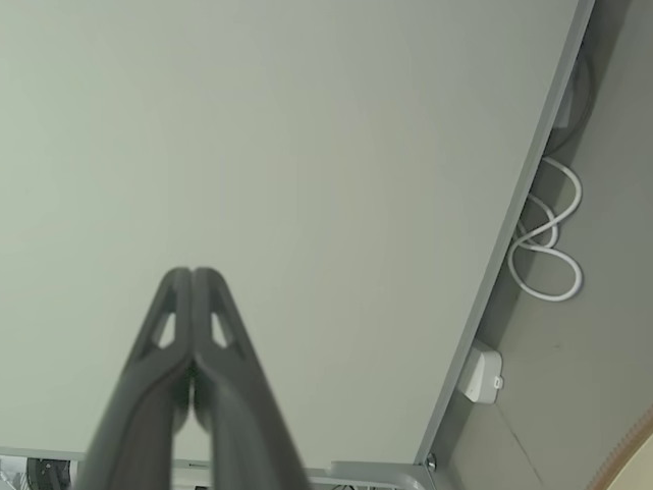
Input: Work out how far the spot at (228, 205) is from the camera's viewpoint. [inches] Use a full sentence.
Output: From the viewpoint of this photo, the spot at (228, 205) is 27.6 in away.
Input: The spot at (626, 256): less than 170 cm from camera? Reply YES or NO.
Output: YES
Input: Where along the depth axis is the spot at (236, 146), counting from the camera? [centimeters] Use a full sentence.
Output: The spot at (236, 146) has a depth from the camera of 66.5 cm.
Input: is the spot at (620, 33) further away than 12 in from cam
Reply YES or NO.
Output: YES
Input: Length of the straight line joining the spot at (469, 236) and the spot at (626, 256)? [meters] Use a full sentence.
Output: From the spot at (469, 236) to the spot at (626, 256) it is 0.186 m.
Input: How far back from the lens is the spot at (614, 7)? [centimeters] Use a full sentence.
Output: The estimated depth of the spot at (614, 7) from the camera is 73.8 cm.
